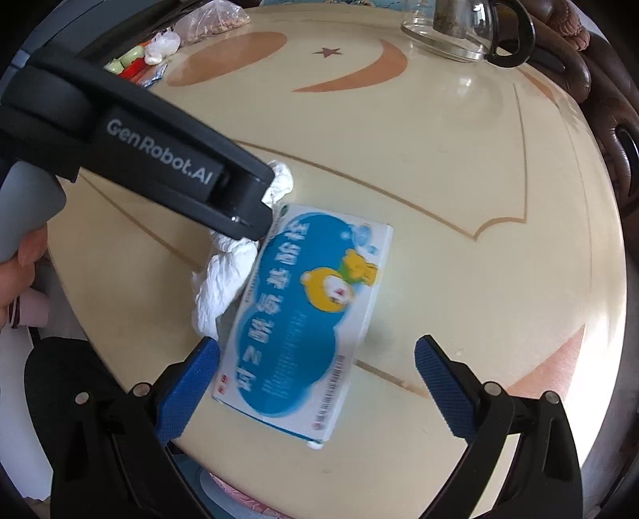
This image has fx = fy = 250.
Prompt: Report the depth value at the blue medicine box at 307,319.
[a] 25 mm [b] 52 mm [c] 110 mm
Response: [c] 110 mm

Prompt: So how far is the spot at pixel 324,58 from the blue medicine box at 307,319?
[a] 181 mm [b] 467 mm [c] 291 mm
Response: [c] 291 mm

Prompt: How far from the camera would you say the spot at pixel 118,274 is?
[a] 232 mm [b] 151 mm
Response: [b] 151 mm

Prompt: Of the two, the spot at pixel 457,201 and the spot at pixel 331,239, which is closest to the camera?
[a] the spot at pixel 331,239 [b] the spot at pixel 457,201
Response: [a] the spot at pixel 331,239

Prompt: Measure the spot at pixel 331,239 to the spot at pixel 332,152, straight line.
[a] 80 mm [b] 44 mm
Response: [a] 80 mm

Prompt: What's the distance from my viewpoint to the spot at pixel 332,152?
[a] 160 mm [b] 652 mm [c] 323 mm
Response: [a] 160 mm

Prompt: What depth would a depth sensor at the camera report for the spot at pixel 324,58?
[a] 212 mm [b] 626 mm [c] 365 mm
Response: [a] 212 mm

